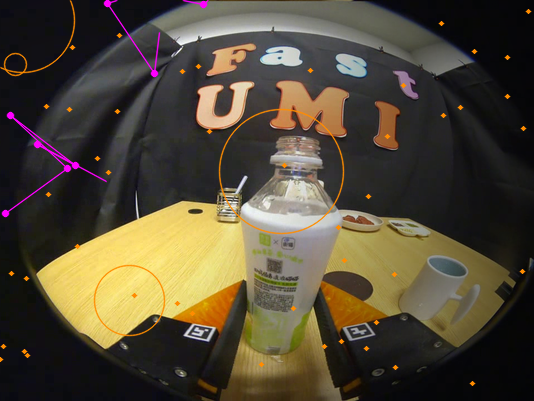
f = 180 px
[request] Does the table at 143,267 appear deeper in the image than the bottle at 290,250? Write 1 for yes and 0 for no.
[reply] 1
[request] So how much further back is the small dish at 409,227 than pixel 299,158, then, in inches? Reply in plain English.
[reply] 16.4 inches.
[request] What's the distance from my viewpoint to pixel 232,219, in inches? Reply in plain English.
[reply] 20.1 inches, roughly.
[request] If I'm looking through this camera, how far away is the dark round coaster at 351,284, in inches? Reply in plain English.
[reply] Around 9.4 inches.
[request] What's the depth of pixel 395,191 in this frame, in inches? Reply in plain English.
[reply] The camera is 29.7 inches from pixel 395,191.
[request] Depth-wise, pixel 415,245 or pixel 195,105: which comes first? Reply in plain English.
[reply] Closer: pixel 415,245
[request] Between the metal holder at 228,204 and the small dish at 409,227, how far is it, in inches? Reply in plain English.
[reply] Straight line: 25.2 inches.
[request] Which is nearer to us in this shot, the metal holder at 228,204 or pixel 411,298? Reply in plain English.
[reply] That's pixel 411,298.
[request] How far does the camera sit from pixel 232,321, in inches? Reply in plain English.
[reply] I'd say 3.2 inches.
